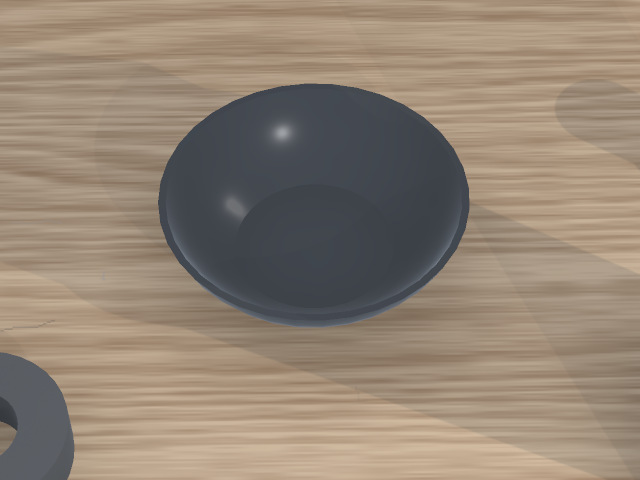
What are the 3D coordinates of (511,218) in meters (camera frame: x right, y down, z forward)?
(0.079, -0.009, 0.690)

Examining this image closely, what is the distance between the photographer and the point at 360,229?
68.2 cm

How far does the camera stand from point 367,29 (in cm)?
76.1

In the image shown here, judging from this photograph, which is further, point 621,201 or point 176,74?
point 176,74

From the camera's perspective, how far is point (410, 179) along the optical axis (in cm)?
68.4

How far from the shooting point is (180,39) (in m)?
0.758

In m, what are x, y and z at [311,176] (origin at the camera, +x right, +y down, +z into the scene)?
(-0.004, -0.027, 0.698)

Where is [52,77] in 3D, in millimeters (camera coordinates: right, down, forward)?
(-119, -72, 743)

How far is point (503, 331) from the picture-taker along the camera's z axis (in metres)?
0.654

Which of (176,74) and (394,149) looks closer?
(394,149)

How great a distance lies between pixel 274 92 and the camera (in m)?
0.688

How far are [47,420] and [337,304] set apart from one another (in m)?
0.124

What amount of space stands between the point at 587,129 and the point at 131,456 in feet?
0.813

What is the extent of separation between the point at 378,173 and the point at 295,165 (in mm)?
35

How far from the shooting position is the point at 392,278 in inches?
26.06

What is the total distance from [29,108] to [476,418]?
0.247 meters

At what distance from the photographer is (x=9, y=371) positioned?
621 millimetres

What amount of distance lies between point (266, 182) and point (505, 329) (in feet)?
0.390

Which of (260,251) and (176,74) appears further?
(176,74)

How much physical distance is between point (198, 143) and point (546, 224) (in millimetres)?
147

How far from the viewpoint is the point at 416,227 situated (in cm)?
67.4
